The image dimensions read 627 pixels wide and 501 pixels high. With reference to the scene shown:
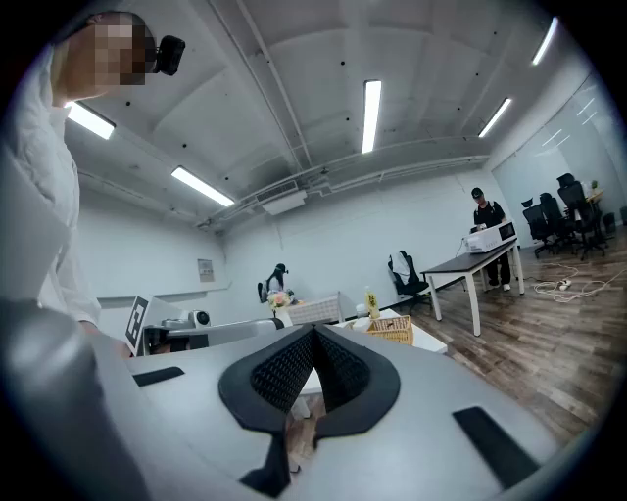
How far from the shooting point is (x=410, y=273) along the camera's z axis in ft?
8.29

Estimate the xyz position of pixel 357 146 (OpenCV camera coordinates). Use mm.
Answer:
(922, -2296, 2725)

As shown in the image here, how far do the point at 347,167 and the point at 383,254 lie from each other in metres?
2.05

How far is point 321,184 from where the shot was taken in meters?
2.73

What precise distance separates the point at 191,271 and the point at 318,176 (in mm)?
3240

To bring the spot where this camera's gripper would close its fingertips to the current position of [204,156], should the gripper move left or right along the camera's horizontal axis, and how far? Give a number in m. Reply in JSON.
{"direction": "left", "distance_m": 1.724}

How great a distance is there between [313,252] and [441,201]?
3246mm

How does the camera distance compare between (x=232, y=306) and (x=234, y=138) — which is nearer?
(x=234, y=138)

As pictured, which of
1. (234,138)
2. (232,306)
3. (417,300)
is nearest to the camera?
(234,138)

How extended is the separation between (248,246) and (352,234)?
248.1cm

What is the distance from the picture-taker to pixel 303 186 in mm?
2798

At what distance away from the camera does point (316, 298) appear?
8.744 feet

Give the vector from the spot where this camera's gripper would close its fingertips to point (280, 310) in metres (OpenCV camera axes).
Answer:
(-0.198, 0.302, 0.749)

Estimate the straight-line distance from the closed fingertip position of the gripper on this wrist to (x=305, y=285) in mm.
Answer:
3053

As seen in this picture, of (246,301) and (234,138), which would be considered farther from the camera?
(246,301)

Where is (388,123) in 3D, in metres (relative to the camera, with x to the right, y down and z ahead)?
(1.522, -2.649, 2.275)

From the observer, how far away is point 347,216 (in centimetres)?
312.1

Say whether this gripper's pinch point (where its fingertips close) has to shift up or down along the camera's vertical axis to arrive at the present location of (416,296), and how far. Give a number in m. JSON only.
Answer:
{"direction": "down", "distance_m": 0.750}

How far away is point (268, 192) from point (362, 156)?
82.01 inches

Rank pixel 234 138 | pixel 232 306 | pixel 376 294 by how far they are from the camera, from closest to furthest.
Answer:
pixel 234 138 → pixel 376 294 → pixel 232 306

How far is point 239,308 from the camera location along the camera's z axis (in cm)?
329.9

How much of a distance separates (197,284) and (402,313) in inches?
158.41

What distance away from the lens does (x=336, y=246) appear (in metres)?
3.08

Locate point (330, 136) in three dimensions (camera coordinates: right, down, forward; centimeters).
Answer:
(30.7, -218.5, 235.5)

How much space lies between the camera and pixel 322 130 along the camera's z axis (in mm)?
2230

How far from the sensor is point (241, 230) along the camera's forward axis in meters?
3.59

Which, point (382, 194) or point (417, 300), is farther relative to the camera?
point (382, 194)
